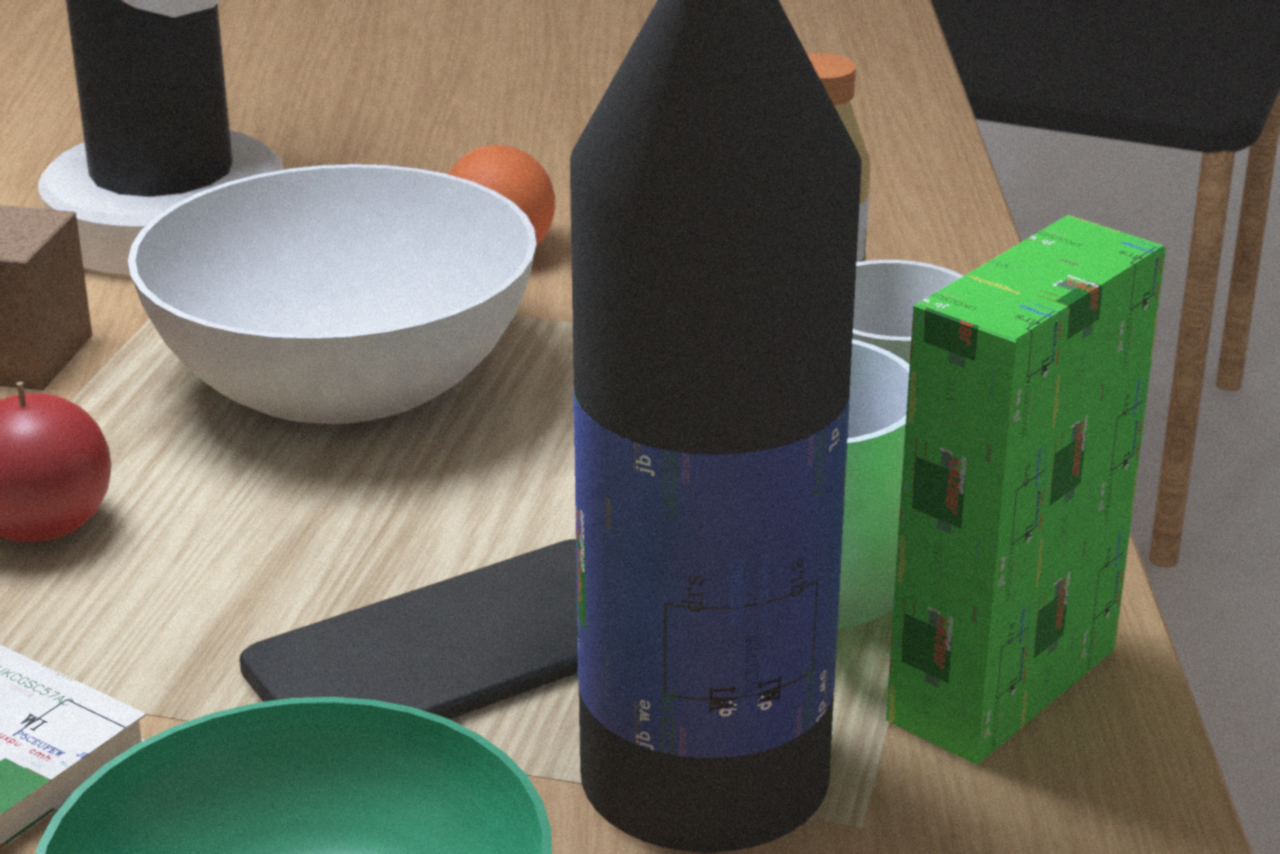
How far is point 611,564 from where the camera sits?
0.723 meters

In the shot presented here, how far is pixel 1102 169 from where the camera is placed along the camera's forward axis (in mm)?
3037

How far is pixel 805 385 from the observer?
0.686 m

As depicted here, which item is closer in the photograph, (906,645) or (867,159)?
(906,645)

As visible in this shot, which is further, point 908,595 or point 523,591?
point 523,591

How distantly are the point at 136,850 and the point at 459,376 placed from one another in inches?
12.53

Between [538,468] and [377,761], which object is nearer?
[377,761]

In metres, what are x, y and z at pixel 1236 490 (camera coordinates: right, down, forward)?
(0.609, 0.065, 2.324)

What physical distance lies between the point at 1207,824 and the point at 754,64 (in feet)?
1.035

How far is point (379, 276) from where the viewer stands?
1.095 m

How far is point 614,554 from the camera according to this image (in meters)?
0.720

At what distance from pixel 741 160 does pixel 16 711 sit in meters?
0.346

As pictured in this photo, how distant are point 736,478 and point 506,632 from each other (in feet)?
0.648

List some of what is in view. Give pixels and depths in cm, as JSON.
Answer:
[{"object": "bowl", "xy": [334, 282], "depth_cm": 109.5}]

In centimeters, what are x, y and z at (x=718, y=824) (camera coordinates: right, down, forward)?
(2.6, 13.2, 75.8)

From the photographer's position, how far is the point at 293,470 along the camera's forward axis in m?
0.981

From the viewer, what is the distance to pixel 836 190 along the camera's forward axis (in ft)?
2.176

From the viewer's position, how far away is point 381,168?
42.92 inches
